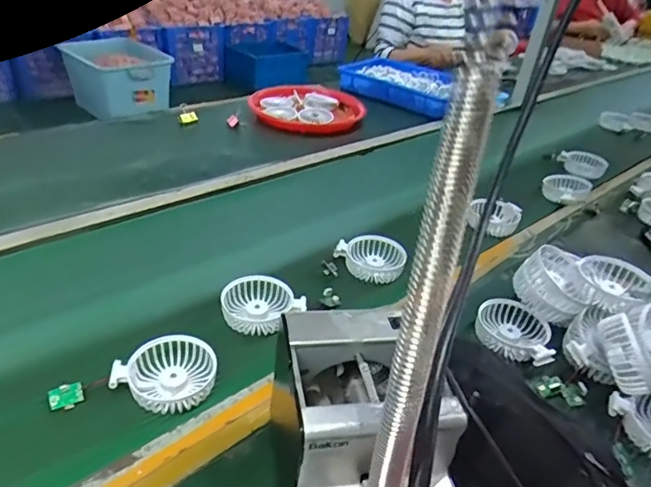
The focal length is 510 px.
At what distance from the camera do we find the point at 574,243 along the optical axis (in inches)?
33.01

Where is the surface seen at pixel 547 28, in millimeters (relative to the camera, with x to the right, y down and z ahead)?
(475, -461, 1089)

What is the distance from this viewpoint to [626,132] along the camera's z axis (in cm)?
104.3

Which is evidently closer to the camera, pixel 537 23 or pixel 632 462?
pixel 632 462

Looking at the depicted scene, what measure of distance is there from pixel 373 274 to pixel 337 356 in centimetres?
30.1

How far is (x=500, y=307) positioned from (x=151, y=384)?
433 mm

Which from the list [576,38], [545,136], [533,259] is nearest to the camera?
[533,259]

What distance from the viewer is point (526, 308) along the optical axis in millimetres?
648

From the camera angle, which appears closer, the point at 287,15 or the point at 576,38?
the point at 576,38

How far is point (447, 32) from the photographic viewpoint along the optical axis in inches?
58.93

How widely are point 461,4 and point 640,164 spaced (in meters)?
0.670

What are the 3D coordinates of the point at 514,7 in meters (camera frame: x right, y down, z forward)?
(0.453, -0.566, 1.220)

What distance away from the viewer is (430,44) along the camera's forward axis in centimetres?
141.0

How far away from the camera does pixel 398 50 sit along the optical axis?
147.6 cm

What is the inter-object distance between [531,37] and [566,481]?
1029 mm

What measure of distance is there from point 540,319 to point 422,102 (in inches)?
27.18

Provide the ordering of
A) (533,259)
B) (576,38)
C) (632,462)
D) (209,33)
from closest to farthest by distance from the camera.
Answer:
(632,462) < (533,259) < (576,38) < (209,33)

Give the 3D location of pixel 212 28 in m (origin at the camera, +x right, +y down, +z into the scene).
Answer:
(-0.575, -1.098, 2.594)

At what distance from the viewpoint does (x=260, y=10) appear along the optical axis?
2.607 m

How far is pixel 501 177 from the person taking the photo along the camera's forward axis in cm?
123.6

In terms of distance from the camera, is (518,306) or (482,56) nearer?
(518,306)

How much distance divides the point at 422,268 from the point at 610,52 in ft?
4.969

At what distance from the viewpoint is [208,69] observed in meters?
2.742
